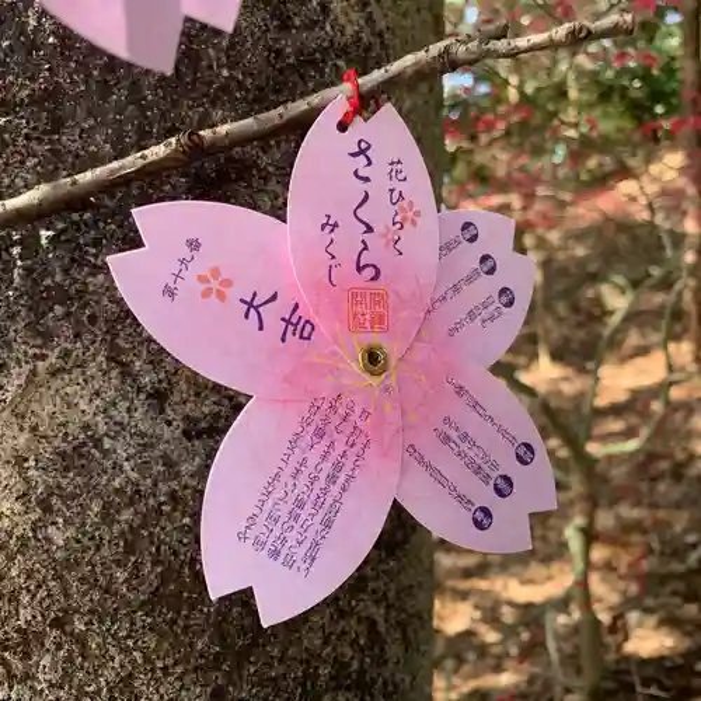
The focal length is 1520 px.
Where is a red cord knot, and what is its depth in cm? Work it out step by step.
Position in the image: (351, 100)
Edges: (346, 129), (354, 69)
Span in the image = sqrt((354 - 346)**2 + (129 - 69)**2) = 61 px
Real span ~ 1.5 cm
Depth = focal length * real span / span in the image = 1520 * 1.5 / 61 = 37.4 cm
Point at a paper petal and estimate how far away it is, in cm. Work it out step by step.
Position in the image: (363, 229)
Edges: (341, 97), (394, 358)
Span in the image = sqrt((394 - 341)**2 + (358 - 97)**2) = 266 px
Real span ~ 6.4 cm
Depth = focal length * real span / span in the image = 1520 * 6.4 / 266 = 36.6 cm
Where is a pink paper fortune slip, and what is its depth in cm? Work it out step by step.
Position in the image: (345, 362)
Edges: (316, 122), (362, 560)
Span in the image = sqrt((362 - 316)**2 + (560 - 122)**2) = 440 px
Real span ~ 10.6 cm
Depth = focal length * real span / span in the image = 1520 * 10.6 / 440 = 36.6 cm
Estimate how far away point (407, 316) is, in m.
0.377
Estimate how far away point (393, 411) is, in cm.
37.5
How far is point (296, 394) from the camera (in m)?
0.359
